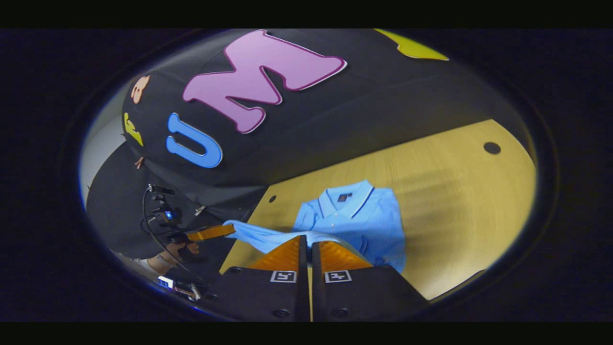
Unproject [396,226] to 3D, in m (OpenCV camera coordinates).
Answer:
(0.178, 0.115, 0.254)

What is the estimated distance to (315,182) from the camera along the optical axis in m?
0.60

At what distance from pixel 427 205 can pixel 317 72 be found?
1.351 ft

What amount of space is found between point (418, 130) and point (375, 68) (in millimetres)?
254

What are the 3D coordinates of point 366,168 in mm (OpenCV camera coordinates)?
(189, -27, 466)

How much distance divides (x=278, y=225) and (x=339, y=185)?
290 mm

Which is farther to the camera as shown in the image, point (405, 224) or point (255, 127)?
point (255, 127)

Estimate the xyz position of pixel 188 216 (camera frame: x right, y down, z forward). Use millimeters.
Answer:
(-752, 292, 725)

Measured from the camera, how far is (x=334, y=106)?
0.37 metres

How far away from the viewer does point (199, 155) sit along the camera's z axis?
0.51 metres

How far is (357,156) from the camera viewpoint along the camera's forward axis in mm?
532

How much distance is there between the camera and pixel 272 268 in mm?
79

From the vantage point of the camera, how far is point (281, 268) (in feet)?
0.26

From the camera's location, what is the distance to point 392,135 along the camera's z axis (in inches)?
16.23

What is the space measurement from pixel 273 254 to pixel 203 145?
56.1 centimetres

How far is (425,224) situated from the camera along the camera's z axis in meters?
0.21

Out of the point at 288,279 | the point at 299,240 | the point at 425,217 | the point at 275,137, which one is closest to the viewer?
the point at 288,279

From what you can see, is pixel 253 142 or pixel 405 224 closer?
pixel 405 224

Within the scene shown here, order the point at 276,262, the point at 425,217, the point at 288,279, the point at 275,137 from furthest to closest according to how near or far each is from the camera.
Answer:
the point at 275,137 > the point at 425,217 > the point at 276,262 > the point at 288,279

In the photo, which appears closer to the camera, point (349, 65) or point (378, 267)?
point (378, 267)

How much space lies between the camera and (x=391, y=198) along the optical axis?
311 millimetres

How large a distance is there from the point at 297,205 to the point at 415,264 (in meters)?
0.46

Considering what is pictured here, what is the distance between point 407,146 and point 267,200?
696mm
